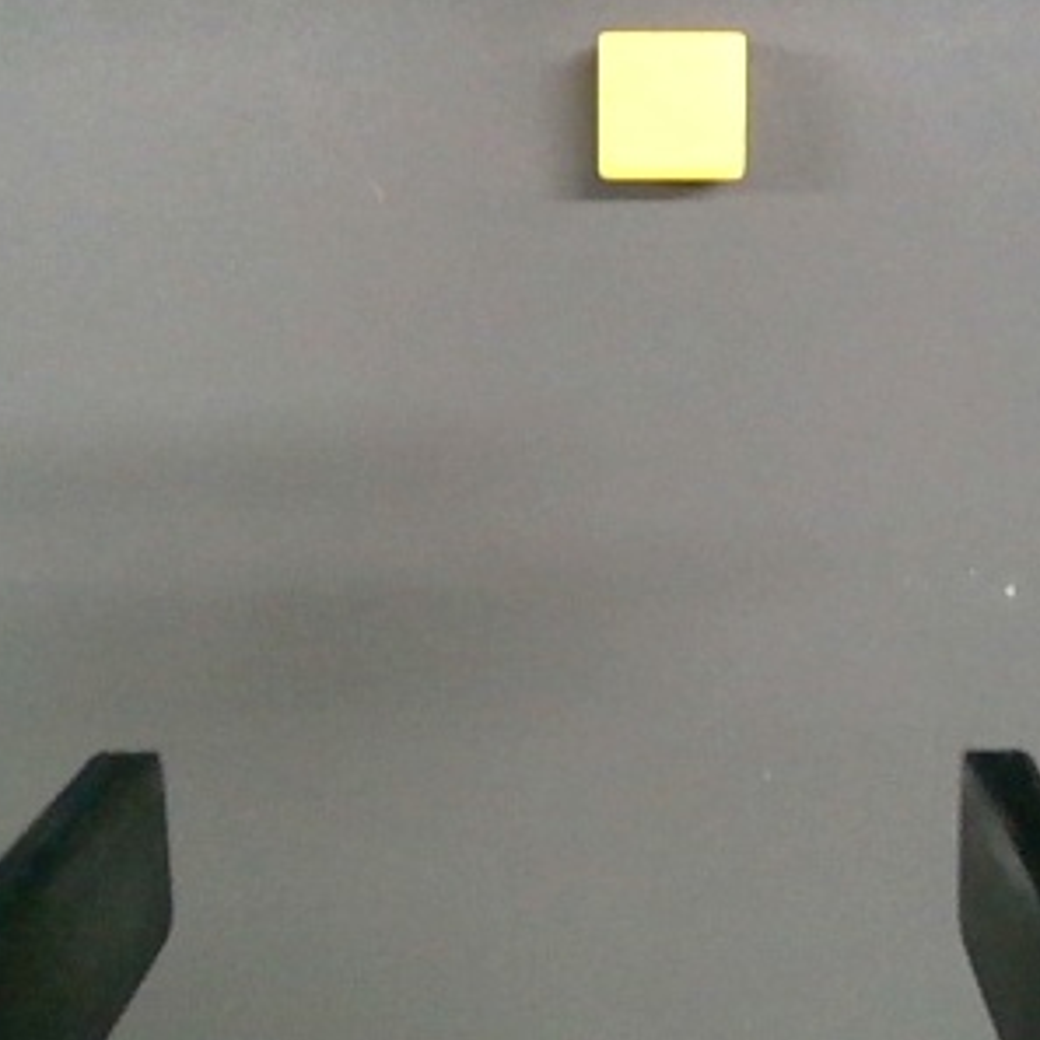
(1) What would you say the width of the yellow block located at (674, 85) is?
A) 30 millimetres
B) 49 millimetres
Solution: B
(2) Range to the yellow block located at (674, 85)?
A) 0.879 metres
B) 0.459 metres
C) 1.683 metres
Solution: B
